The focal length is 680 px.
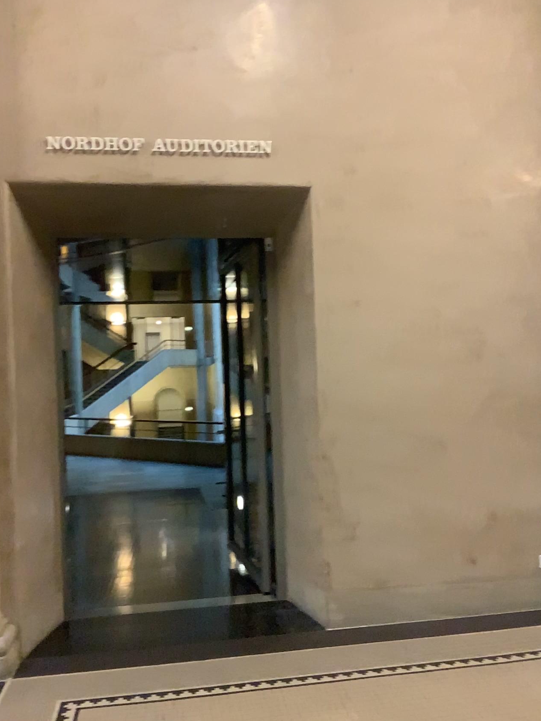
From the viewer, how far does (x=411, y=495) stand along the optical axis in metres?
4.26

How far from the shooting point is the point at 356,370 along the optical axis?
165 inches

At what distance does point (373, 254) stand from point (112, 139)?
67.1 inches

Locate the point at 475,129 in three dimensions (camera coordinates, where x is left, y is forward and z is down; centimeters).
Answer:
(-131, 436, -147)

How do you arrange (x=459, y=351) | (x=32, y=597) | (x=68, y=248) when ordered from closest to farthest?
1. (x=32, y=597)
2. (x=459, y=351)
3. (x=68, y=248)

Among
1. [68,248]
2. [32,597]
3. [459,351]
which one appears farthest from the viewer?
[68,248]

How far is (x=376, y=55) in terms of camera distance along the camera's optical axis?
168 inches

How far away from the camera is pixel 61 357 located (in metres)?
4.54

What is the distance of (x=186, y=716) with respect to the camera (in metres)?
3.12

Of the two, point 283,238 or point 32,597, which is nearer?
point 32,597

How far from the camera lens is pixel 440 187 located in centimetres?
432

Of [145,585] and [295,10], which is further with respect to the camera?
[145,585]

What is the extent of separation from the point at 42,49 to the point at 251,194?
145 cm

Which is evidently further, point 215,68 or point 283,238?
point 283,238

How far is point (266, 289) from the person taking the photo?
15.4ft

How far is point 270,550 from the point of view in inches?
187

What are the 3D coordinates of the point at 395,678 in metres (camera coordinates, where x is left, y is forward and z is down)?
(-0.62, 3.41, 1.59)

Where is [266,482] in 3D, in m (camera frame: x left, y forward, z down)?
(0.02, 4.78, 0.86)

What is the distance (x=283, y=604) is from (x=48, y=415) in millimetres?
2000

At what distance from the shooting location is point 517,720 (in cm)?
298

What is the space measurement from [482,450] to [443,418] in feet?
1.07

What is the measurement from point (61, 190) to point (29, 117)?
1.50ft

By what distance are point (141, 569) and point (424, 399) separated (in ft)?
7.45
